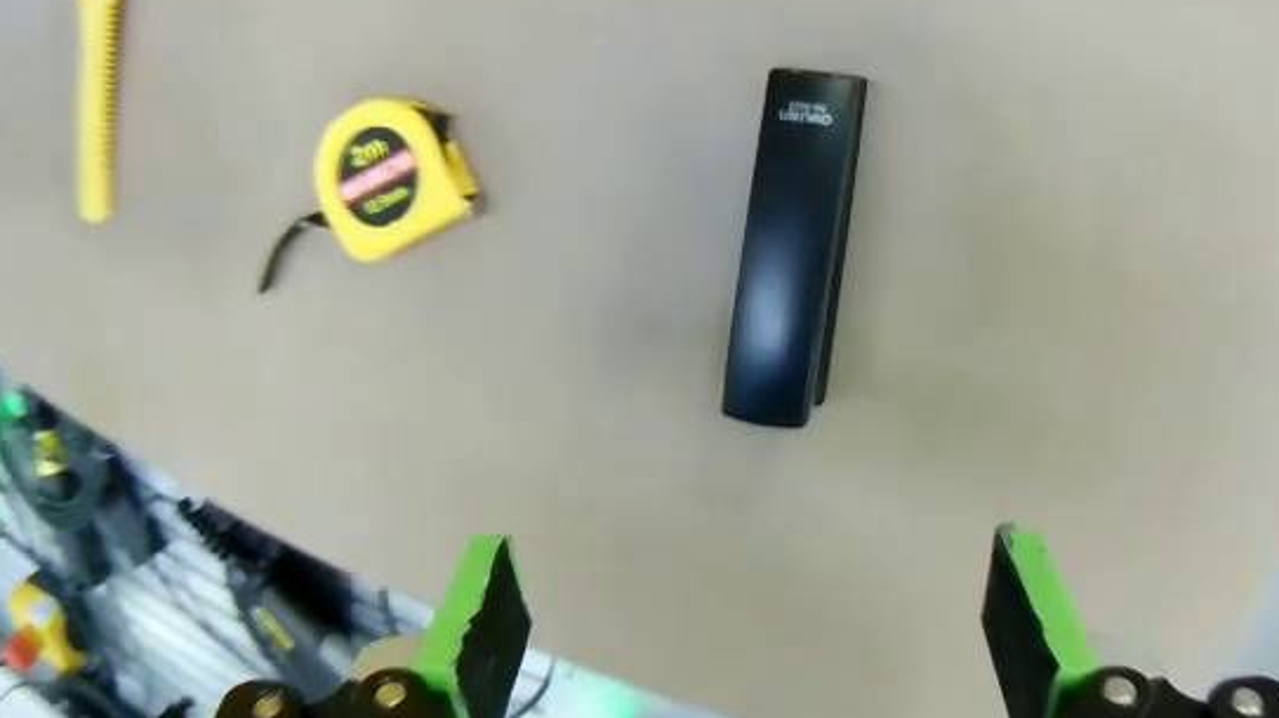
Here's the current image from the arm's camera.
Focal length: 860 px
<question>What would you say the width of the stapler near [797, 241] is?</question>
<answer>Approximately 3.3 cm.</answer>
